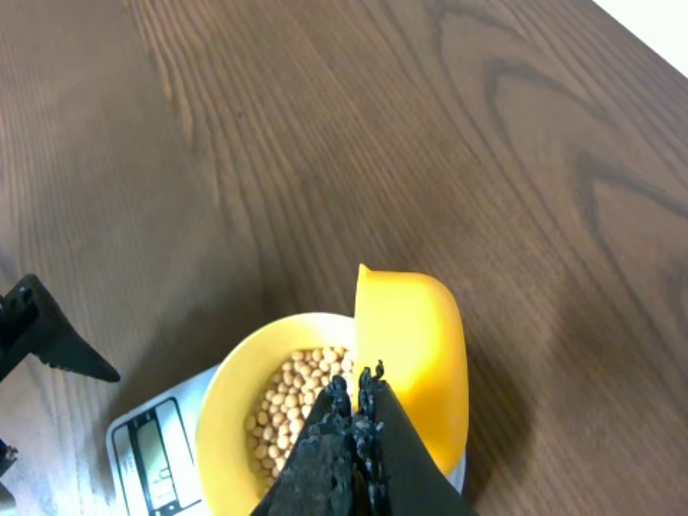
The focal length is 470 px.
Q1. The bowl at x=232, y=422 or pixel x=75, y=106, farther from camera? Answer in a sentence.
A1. Between the bowl at x=232, y=422 and pixel x=75, y=106, the greater distance from the camera belongs to pixel x=75, y=106.

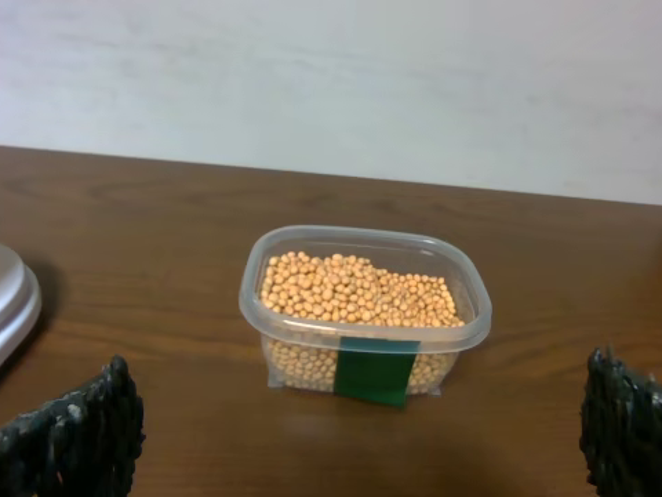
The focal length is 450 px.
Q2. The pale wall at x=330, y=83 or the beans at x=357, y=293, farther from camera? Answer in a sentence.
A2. Between the pale wall at x=330, y=83 and the beans at x=357, y=293, the greater distance from the camera belongs to the pale wall.

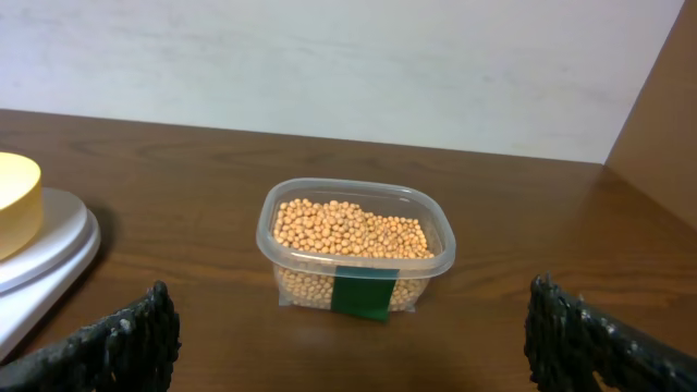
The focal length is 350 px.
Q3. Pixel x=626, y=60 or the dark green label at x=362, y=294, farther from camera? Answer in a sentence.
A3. Between pixel x=626, y=60 and the dark green label at x=362, y=294, the greater distance from the camera belongs to pixel x=626, y=60.

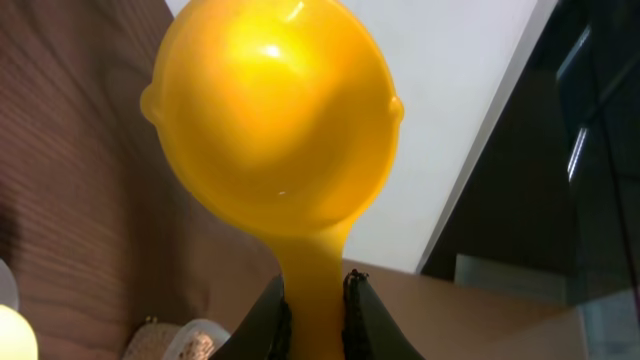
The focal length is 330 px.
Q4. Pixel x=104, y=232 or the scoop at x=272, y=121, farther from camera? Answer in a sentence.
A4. Between pixel x=104, y=232 and the scoop at x=272, y=121, the greater distance from the camera belongs to pixel x=104, y=232.

